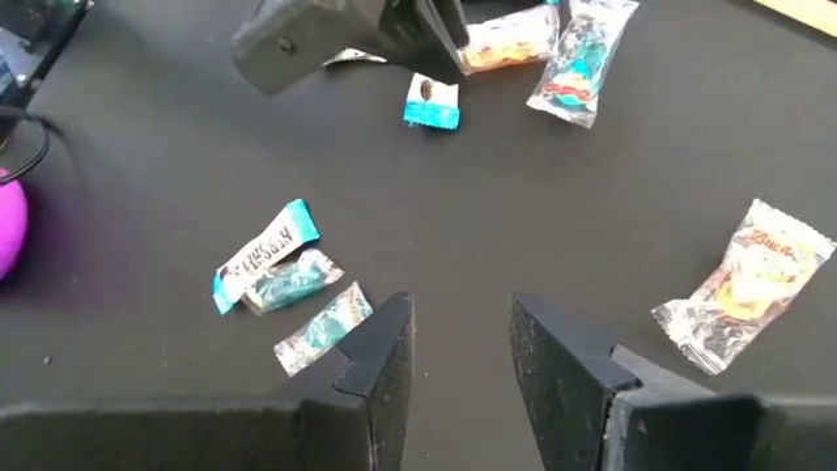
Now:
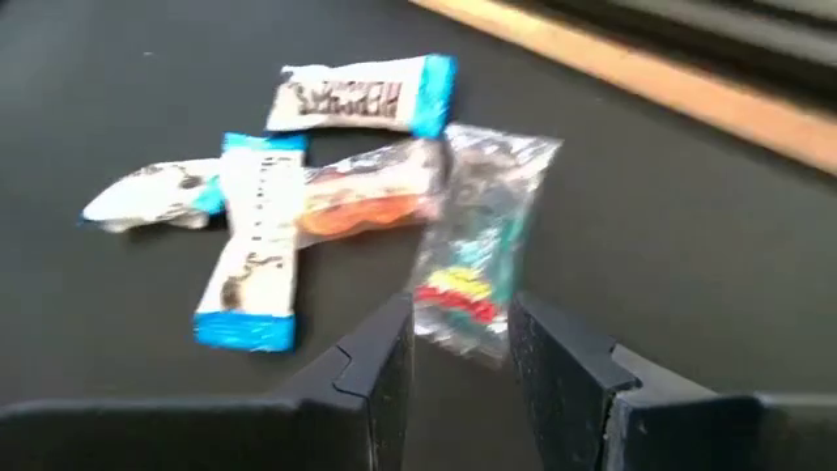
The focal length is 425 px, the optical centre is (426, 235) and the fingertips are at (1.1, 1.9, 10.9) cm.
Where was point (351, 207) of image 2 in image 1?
[497, 50]
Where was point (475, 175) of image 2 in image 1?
[583, 24]
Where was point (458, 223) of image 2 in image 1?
[571, 52]
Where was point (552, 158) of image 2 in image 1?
[635, 10]
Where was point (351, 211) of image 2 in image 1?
[498, 53]
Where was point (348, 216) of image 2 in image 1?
[496, 56]
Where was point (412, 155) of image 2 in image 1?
[540, 15]
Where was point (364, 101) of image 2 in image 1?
out of view
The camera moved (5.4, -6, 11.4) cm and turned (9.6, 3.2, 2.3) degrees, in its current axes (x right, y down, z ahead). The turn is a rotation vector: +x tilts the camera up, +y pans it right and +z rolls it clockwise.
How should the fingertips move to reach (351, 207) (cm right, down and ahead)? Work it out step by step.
In image 1: (497, 50)
Lens distortion: small
With the camera's turn undone = (497, 50) rotated by (-9.6, -3.2, -2.3) degrees = (464, 129)
Shift in x = 464 − 351 = 113 px
Pixels from centre = 464 − 426 = 38 px
Depth = (focal length × move right − pixels from centre × move ahead) ÷ shift = (425 × 5.4 − 38 × 11.4) ÷ 113 = (2295 − 433.2) ÷ 113 = 1861.8 ÷ 113 = 16.5 cm
Right of the camera = (x − centre x) × depth ÷ focal length = (351 − 426) × 16.5 ÷ 425 = -2.9 cm
Down from the camera = (y − centre y) × depth ÷ focal length = (207 − 235) × 16.5 ÷ 425 = -1.1 cm
Offset = (right, down, depth) − fingertips = (-2.9, -1.1, 16.5) − (1.1, 1.9, 10.9) = (-4.0, -3.0, 5.6) cm
Between the fingers? no
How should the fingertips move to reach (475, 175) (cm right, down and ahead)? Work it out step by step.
In image 1: (583, 24)
Lens distortion: small
With the camera's turn undone = (583, 24) rotated by (-9.6, -3.2, -2.3) degrees = (541, 104)
Shift in y = 104 − 175 = -71 px
Pixels from centre = 104 − 235 = -131 px
Depth = (focal length × move down − pixels from centre × move ahead) ÷ shift = (425 × (-6) − (-131) × 11.4) ÷ (-71) = (-2550 − (-1493.4)) ÷ (-71) = -1056.6 ÷ (-71) = 14.9 cm
Right of the camera = (x − centre x) × depth ÷ focal length = (475 − 426) × 14.9 ÷ 425 = 1.7 cm
Down from the camera = (y − centre y) × depth ÷ focal length = (175 − 235) × 14.9 ÷ 425 = -2.1 cm
Offset = (right, down, depth) − fingertips = (1.7, -2.1, 14.9) − (1.1, 1.9, 10.9) = (0.6, -4.0, 4.0) cm
Between the fingers? no
